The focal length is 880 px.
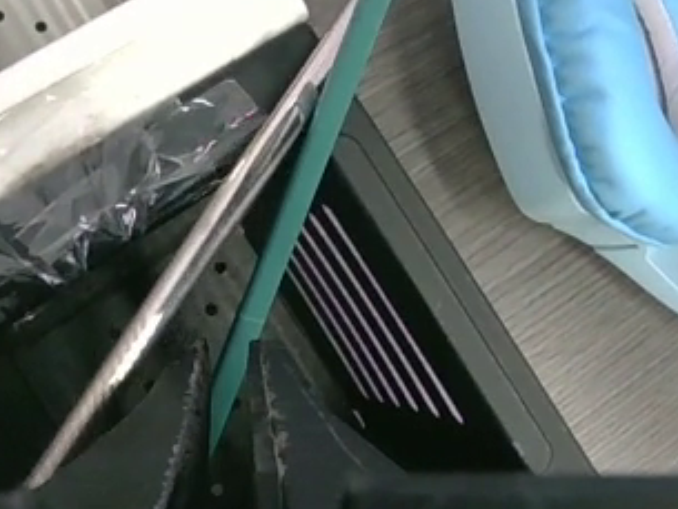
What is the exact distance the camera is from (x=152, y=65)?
0.14 metres

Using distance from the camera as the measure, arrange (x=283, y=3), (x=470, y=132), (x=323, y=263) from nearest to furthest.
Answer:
(x=283, y=3) < (x=323, y=263) < (x=470, y=132)

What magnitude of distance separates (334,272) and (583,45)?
8.9 centimetres

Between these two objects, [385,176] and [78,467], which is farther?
[385,176]

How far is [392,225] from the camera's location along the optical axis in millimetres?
152

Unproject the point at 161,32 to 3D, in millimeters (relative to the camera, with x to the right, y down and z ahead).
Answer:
(-30, -37, 144)

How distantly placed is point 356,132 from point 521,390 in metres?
0.05

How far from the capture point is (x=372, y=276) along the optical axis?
169 millimetres

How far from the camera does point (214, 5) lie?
147 mm

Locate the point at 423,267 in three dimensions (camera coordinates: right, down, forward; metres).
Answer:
(0.014, 0.002, 0.152)

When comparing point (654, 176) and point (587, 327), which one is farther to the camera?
point (587, 327)

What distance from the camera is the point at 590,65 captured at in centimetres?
22.3

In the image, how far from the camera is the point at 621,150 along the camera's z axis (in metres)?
0.23

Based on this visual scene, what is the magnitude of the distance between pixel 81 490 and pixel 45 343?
15.9 centimetres

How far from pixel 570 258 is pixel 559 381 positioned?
41 millimetres

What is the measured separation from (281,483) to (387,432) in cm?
15.0

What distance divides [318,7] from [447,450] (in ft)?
0.53

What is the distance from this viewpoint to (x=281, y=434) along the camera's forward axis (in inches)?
3.97

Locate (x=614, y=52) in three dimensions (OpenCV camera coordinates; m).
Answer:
(0.068, -0.050, 0.223)

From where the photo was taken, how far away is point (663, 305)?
31.1 cm

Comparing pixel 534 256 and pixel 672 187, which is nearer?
pixel 672 187

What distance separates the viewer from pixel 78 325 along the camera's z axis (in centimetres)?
23.5

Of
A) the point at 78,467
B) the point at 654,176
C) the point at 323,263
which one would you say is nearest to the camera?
the point at 78,467
